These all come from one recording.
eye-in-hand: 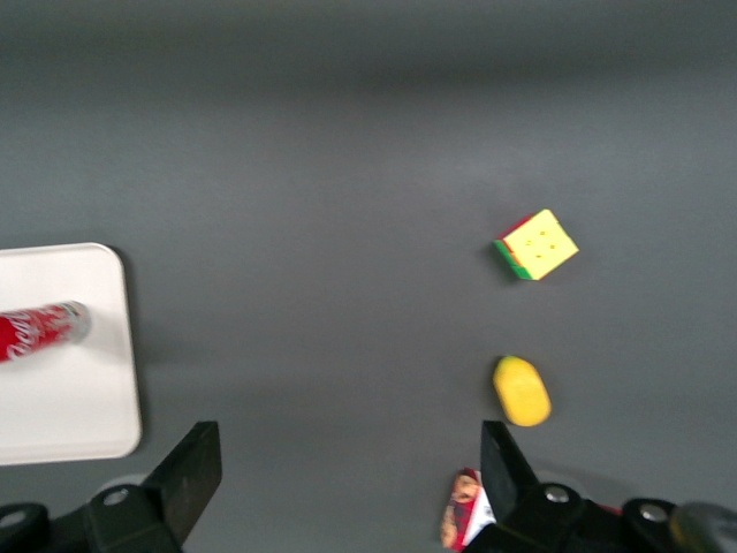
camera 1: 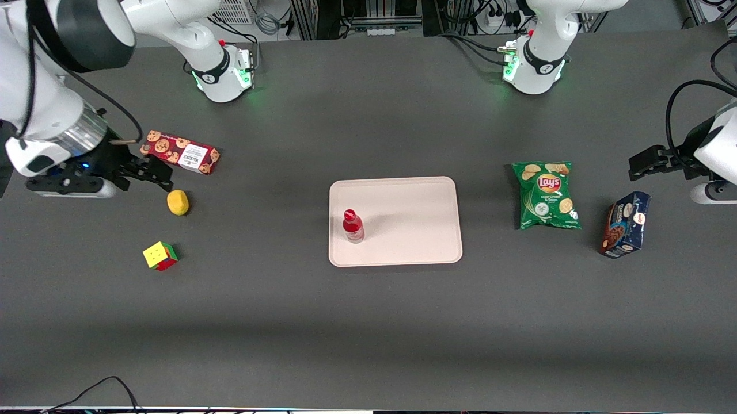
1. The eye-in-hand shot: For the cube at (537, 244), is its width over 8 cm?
no
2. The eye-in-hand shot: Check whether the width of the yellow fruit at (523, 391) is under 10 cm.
yes
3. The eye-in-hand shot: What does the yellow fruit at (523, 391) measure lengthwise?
around 7.5 cm
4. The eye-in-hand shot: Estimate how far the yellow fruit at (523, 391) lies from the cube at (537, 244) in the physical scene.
around 15.0 cm
